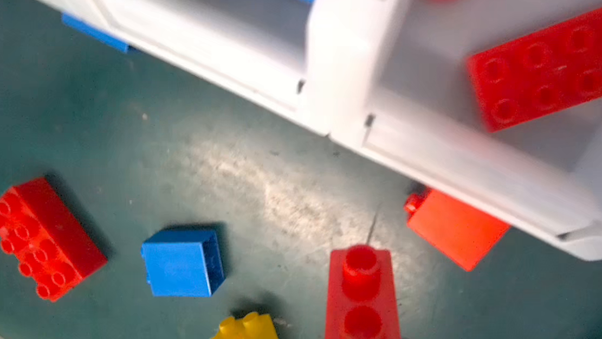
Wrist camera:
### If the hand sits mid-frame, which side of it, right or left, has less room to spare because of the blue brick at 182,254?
left

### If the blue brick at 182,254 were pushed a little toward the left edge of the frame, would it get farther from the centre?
yes

